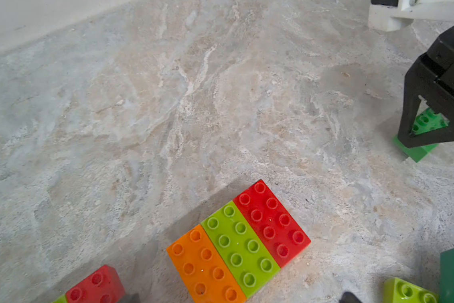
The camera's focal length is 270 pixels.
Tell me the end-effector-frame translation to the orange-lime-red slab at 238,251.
1 mm left, 69 mm down and 87 mm forward
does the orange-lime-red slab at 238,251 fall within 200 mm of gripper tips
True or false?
true
